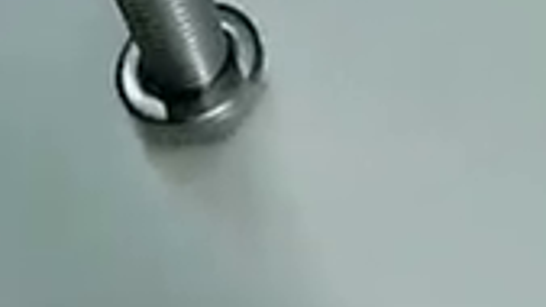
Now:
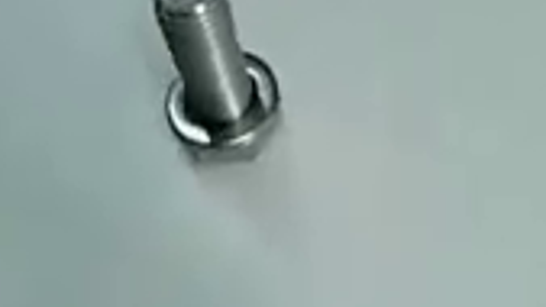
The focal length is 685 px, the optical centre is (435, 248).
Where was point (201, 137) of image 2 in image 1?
[160, 112]
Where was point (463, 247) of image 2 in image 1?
[492, 259]
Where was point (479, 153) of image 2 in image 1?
[515, 139]
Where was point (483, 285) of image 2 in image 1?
out of view
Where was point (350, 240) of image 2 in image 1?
[347, 246]
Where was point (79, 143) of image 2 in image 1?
[22, 117]
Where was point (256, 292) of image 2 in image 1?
out of view
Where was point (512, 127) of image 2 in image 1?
out of view
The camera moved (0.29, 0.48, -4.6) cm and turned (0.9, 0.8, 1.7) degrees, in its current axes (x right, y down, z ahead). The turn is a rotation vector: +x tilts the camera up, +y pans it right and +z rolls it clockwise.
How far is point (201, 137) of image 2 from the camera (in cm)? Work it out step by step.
Match in image 1: (160, 112)
Lens distortion: too large to triangulate
Estimated depth ~ 19.5 cm
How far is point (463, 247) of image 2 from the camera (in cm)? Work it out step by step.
Match in image 1: (492, 259)
Lens distortion: small
With the camera's turn undone = (492, 259) rotated by (-0.9, -0.8, -1.7) degrees = (483, 268)
Disparity in y = 268 - 247 = 21 px
Pixels from centre = 268 - 248 = 20 px
Depth = (focal length * move down - pixels from centre * move ahead) / disparity = (685 * 0.48 - 20 * (-4.6)) / 21 = (328.8 - (-92)) / 21 = 420.8 / 21 = 20.0 cm
